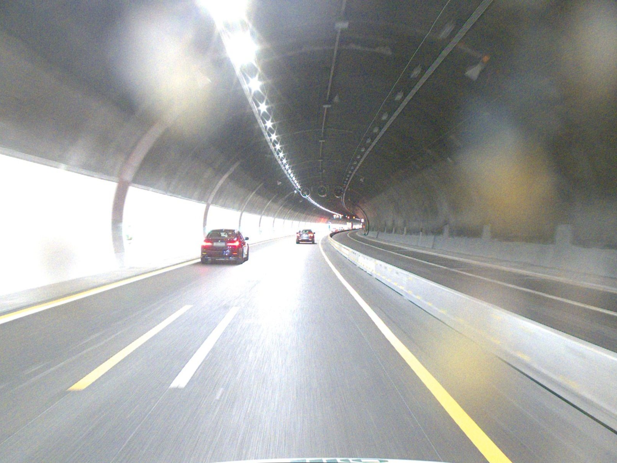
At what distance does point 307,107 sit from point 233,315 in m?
25.3

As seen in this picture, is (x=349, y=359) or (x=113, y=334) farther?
(x=113, y=334)

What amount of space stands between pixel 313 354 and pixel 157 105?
1542 cm

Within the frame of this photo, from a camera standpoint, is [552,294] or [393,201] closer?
[552,294]

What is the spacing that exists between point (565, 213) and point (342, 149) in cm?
3150

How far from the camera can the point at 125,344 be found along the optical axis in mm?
8340

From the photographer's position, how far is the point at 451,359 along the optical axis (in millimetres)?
7366

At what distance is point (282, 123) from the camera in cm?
3872

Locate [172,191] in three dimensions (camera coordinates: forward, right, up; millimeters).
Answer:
(31305, -6845, 1915)

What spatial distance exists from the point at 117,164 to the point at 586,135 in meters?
15.6

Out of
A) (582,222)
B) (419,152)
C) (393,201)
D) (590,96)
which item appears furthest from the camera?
(393,201)

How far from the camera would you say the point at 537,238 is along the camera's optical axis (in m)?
26.1

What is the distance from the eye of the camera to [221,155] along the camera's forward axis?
36717mm

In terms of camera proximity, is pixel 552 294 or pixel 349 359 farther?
pixel 552 294

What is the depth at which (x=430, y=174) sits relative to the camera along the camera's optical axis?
4221 centimetres

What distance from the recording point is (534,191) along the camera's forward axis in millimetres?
26222

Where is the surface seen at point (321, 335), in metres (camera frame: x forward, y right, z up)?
(9.03, 0.19, -1.44)

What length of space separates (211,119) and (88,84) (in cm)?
1259

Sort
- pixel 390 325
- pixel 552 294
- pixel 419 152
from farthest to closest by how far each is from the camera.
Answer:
pixel 419 152, pixel 552 294, pixel 390 325

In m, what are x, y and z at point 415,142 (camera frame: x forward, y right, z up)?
(37.89, 6.54, 5.18)

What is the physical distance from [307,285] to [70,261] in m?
7.10

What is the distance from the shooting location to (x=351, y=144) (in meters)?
50.5

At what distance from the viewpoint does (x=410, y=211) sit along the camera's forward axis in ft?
194
